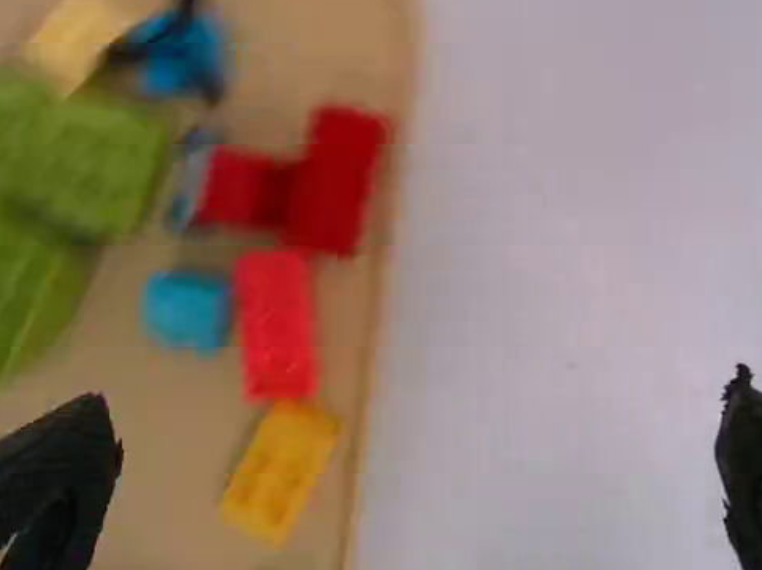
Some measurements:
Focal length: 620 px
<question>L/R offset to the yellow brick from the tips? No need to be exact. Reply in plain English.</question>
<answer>Estimate: 0.06 m to the left.</answer>
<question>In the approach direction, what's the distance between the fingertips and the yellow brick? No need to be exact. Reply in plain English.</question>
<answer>Approximately 0.11 m.</answer>
